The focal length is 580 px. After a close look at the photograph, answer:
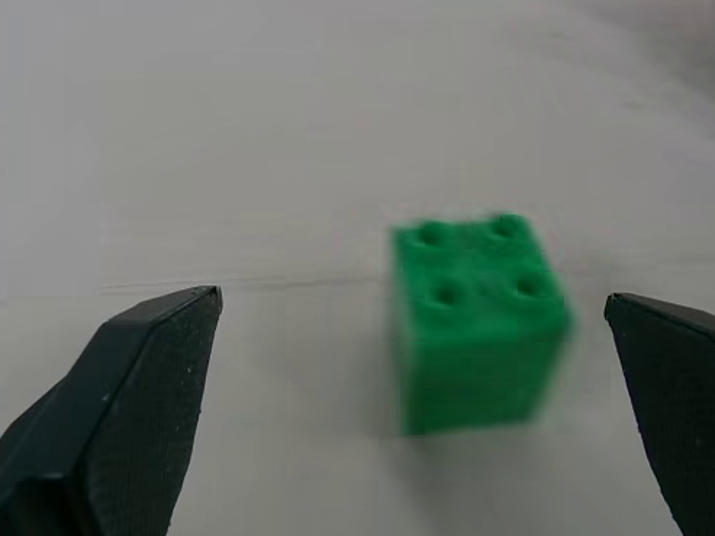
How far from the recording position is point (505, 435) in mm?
123

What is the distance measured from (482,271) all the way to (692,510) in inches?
2.26

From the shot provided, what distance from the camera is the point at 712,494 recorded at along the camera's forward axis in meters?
0.069

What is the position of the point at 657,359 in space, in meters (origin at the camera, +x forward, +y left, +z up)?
(0.084, -0.045, -0.014)

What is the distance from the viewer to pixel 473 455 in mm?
120

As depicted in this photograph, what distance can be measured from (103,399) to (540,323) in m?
0.076

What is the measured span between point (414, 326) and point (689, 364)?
0.160 feet

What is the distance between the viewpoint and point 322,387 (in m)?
0.132

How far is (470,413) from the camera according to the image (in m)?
0.122

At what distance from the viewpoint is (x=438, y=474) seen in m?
0.118

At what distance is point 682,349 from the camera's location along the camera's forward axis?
77mm

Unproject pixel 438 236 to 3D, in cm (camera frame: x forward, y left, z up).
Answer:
(12.6, -1.8, 0.7)

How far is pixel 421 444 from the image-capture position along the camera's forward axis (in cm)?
12.3

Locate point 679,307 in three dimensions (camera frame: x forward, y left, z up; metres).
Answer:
(0.088, -0.051, -0.006)

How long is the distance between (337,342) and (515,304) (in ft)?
0.155

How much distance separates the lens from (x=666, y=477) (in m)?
0.080
